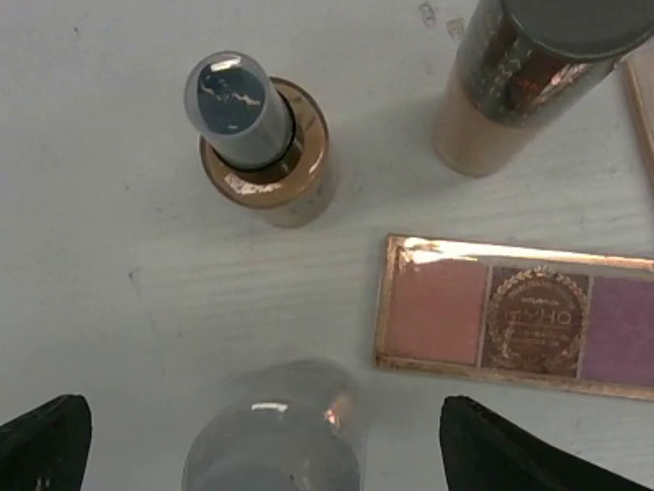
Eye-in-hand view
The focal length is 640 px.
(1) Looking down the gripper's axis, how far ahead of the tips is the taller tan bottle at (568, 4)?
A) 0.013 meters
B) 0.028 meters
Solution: B
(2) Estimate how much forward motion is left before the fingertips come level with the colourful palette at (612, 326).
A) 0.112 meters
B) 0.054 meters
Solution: B
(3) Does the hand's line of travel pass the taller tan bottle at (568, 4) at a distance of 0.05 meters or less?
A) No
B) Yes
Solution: A
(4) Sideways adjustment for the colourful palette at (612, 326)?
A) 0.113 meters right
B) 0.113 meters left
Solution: A
